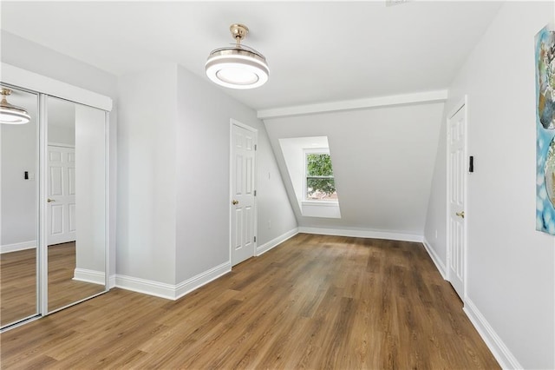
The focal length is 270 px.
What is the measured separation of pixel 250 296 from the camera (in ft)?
9.52

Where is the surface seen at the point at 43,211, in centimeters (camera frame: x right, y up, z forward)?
(-215, -24, 244)

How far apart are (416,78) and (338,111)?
46.3 inches

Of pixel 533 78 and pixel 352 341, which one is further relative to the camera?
pixel 352 341

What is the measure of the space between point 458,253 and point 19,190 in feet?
14.1

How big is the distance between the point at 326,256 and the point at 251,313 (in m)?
2.30

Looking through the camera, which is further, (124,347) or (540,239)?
(124,347)

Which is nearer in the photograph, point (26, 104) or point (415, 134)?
point (26, 104)

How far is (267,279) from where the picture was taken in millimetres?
3449

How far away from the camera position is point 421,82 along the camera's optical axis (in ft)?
10.7

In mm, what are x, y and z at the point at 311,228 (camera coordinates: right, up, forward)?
(841, -1075, 6523)

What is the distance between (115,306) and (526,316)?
10.7ft

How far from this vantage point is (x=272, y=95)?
3799mm

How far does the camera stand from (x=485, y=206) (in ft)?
7.01

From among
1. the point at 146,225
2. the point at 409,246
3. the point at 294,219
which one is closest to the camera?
the point at 146,225

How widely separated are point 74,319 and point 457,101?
14.5 ft

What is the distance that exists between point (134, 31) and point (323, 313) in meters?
3.01

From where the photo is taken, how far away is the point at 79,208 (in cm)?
280

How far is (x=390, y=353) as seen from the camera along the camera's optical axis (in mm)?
1903

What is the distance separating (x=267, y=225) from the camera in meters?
4.97

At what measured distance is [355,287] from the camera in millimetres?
3162

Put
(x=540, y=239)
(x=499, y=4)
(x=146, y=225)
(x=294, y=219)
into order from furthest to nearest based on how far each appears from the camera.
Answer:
(x=294, y=219) → (x=146, y=225) → (x=499, y=4) → (x=540, y=239)

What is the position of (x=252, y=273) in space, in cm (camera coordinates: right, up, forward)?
(-34, -121, 366)
